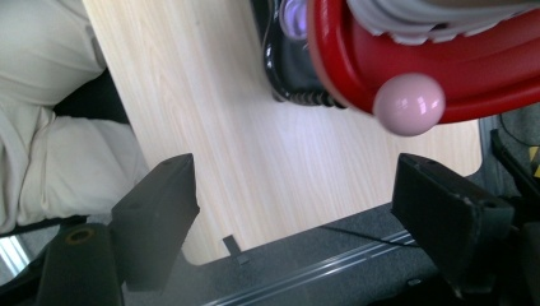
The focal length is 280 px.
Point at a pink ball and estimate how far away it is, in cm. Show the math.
Pixel: (409, 103)
Endpoints: (409, 73), (409, 135)
Apparent size = 135 - 73 = 62 px
Real size ≈ 3.0 cm
Distance = focal length × real size / apparent size = 280 × 3.0 / 62 = 13.5 cm
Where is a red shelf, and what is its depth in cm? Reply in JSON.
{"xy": [447, 70], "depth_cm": 14.8}
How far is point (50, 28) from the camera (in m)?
0.480
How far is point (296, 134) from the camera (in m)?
0.480
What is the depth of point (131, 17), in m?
0.410
